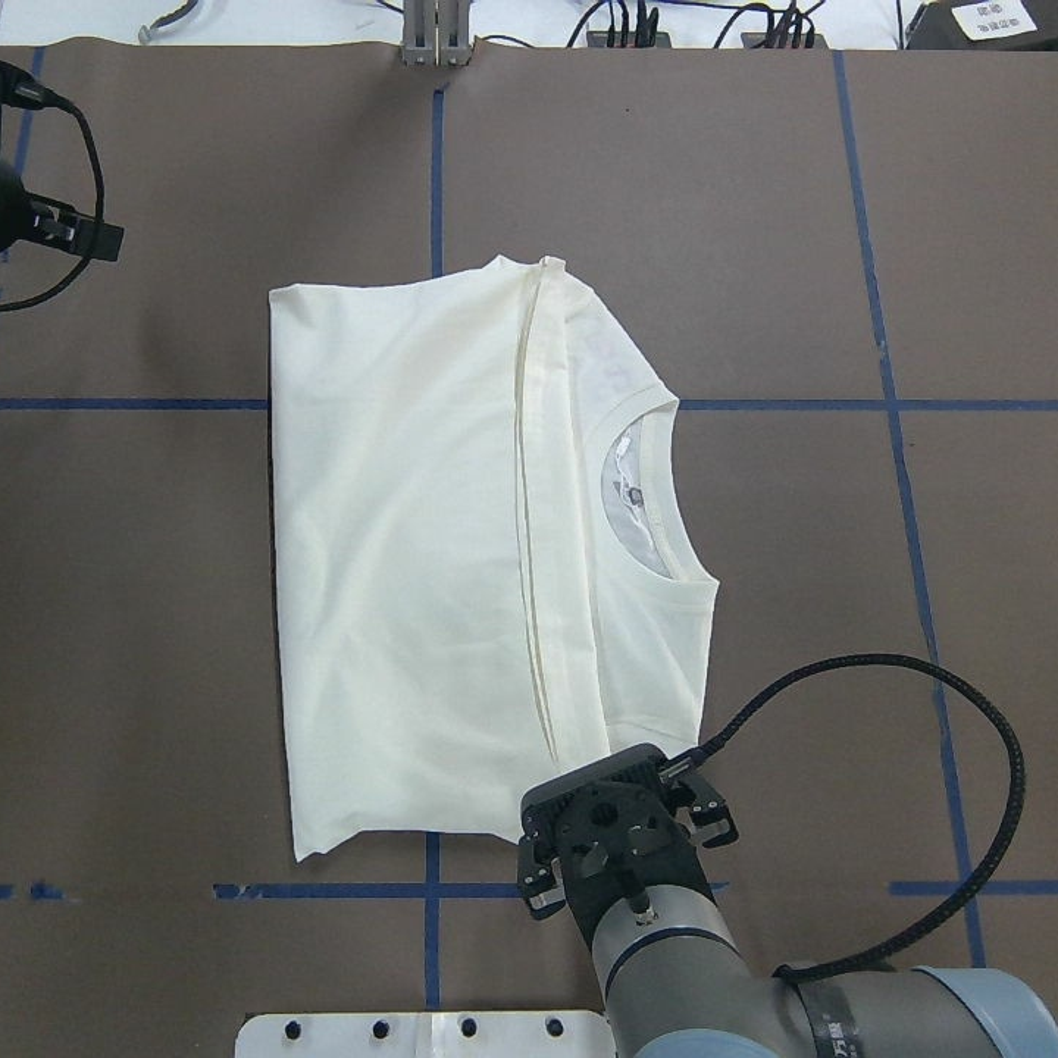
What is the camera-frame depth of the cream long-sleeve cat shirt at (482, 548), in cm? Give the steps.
Opposite edges: (277, 573), (687, 524)
Real size: about 34.0 cm
Apparent size = sqrt((687 - 277)^2 + (573 - 524)^2) = 413 px
Focal length: about 1030 px
Depth = focal length * real size / apparent size = 1030 * 34.0 / 413 = 84.8 cm
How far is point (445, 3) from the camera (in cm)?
96.0
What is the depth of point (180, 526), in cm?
85.8
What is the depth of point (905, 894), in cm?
76.0
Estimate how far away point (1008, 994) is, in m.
0.467
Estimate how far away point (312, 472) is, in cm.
86.4
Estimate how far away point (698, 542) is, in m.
0.855
